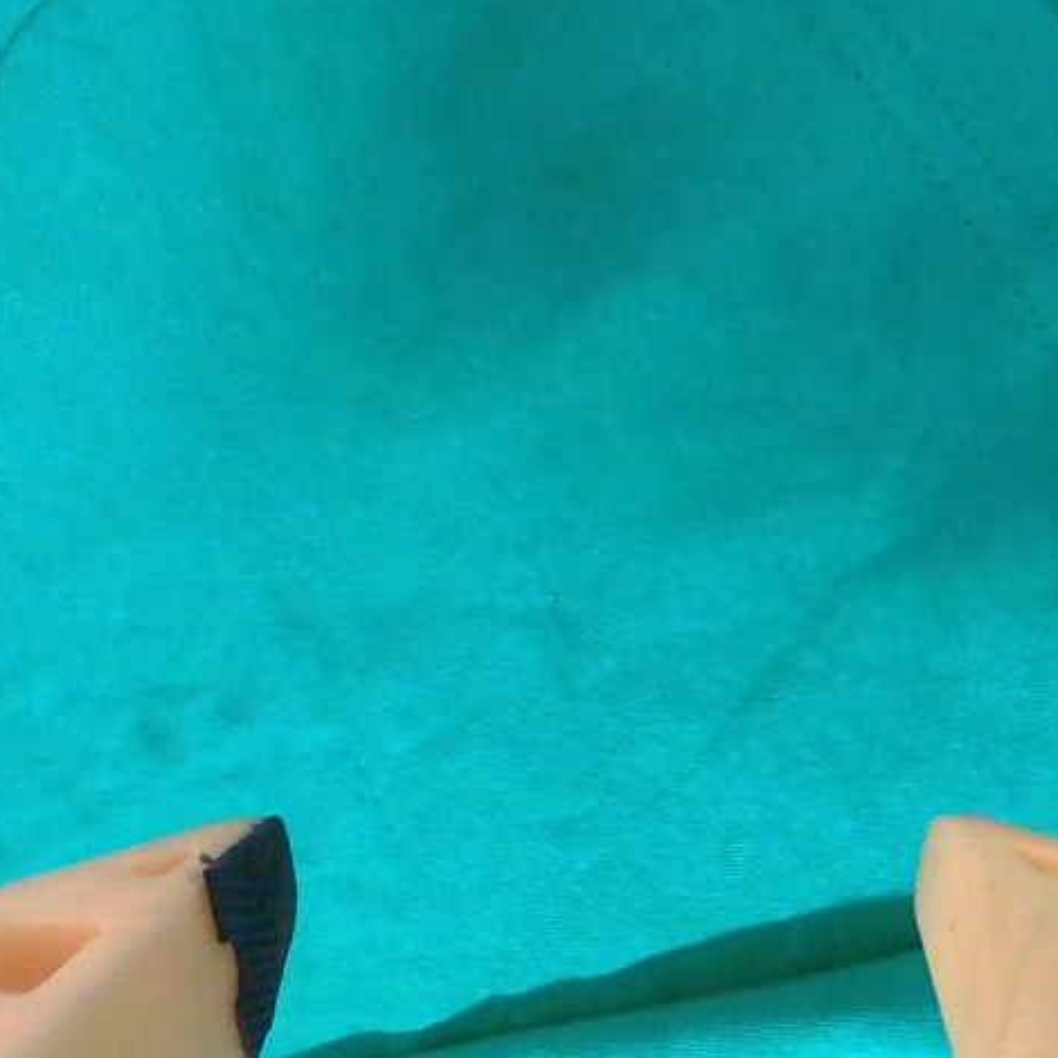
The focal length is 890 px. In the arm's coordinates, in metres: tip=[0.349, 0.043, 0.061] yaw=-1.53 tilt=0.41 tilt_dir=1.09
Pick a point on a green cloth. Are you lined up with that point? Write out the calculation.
Green cloth: pixel (615, 449)
Spot straight below the gripper: (716, 677)
Error right in the image ≈ -0.017 m
Error up in the image ≈ 0.036 m
Image right, in the arm's axes = (cos(yaw), sin(yaw)) = (cos(-1.53), sin(-1.53)) = (0.041, -0.999)
Image up, in the arm's axes = (-sin(yaw), cos(yaw)) = (0.999, 0.041)
Move = error right * image right + error up * image up = -0.017 * (0.041, -0.999) + 0.036 * (0.999, 0.041) = (0.035, 0.018) m
Goal = tip + move = (0.349, 0.043) + (0.035, 0.018) = (0.384, 0.061) m
Length of the move = sqrt(0.035^2 + 0.018^2) = 0.039 m
Lined up (within 0.02 m)? 0.039 >= 0.02, so no
